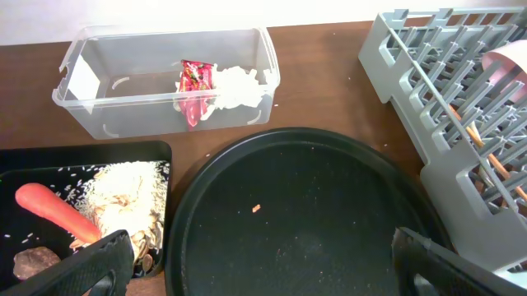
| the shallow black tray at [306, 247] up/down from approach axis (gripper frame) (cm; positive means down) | +19.8 |
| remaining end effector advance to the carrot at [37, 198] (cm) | 18.9 |
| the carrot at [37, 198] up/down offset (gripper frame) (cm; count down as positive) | +12.3 |
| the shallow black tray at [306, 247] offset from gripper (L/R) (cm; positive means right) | +5.5 |
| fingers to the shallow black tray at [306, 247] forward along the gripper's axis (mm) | 187 |
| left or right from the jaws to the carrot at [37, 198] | left |
